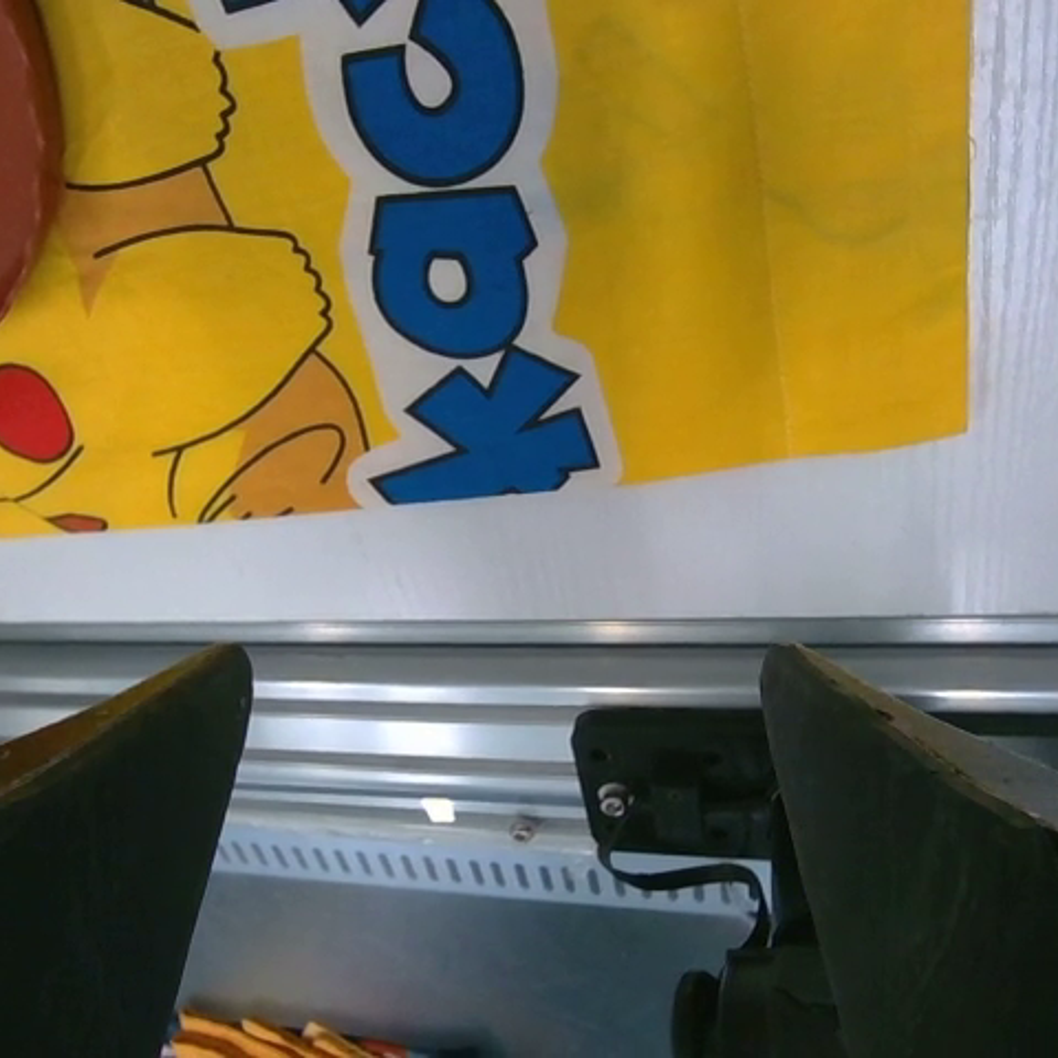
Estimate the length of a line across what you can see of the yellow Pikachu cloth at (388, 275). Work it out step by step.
Physical span ≈ 25.4 cm
Edges: (34, 275), (964, 275)
Apparent span = 964 − 34 = 930 px
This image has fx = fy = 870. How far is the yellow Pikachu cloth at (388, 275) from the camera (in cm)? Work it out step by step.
Depth = focal length × physical span / apparent span = 870 × 25.4 / 930 = 23.8 cm
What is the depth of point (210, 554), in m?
0.311
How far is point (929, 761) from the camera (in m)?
0.092
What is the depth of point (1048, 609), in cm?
25.3
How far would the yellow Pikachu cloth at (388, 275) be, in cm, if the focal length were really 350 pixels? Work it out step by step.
Depth = focal length × physical span / apparent span = 350 × 25.4 / 930 = 9.6 cm
